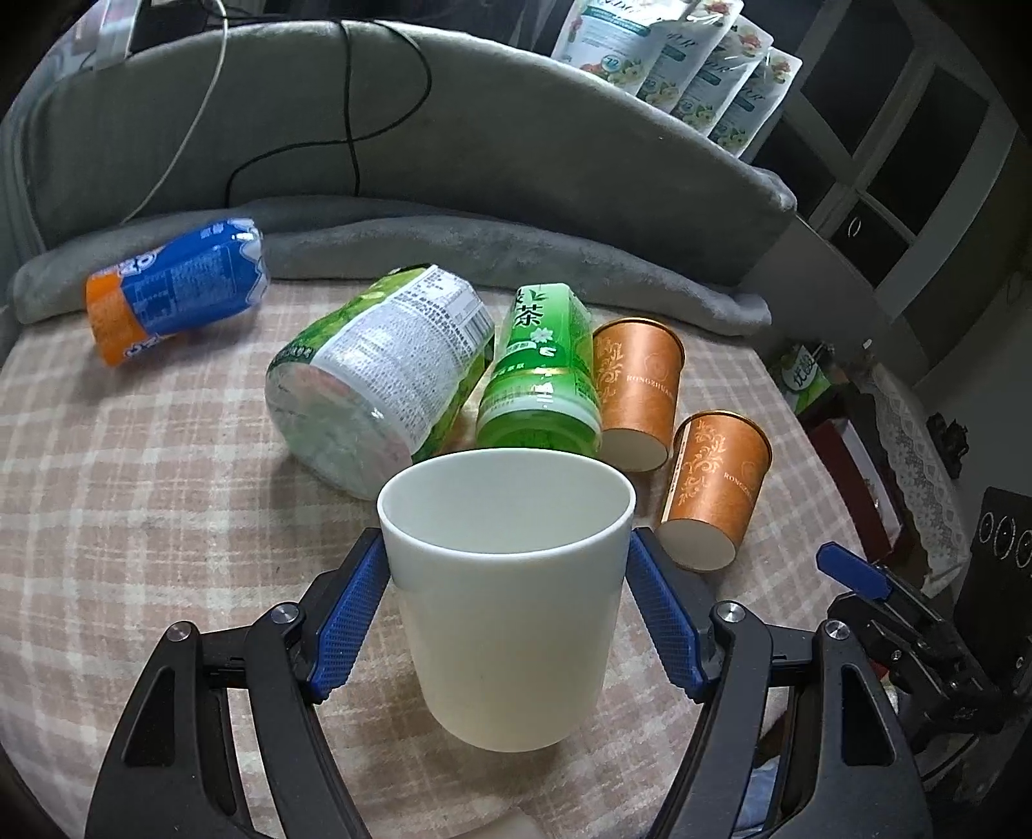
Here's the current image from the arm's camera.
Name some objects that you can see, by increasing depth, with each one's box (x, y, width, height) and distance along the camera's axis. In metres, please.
- green and white canister: [265, 266, 229, 234]; 0.132 m
- green tea bottle: [477, 283, 123, 173]; 0.184 m
- orange paper cup: [657, 410, 115, 161]; 0.208 m
- orange paper cup: [593, 318, 92, 154]; 0.233 m

